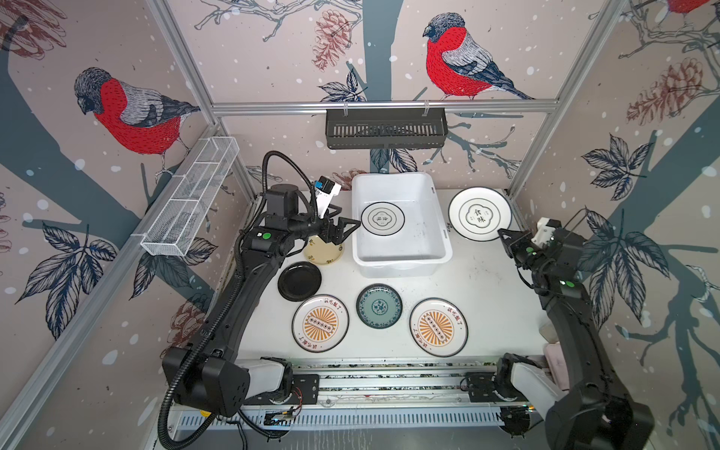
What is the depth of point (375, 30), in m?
0.804
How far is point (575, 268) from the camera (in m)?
0.577
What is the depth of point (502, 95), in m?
0.935
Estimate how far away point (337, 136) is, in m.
0.946
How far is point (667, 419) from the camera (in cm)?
62.9
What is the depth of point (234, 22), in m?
0.779
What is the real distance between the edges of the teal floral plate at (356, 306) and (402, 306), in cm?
15.2
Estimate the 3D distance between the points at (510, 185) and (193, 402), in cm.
129.1
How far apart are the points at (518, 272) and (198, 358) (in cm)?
69.1
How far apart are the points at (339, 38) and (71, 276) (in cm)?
86.0
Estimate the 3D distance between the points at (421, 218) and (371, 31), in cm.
67.5
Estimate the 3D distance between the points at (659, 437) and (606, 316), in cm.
28.6
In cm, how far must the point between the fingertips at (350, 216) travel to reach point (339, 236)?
10.0
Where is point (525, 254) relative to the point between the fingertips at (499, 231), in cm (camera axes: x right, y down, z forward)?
0.9, 5.0, -11.7
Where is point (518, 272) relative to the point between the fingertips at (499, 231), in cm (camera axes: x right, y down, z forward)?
-0.4, 9.9, -10.7
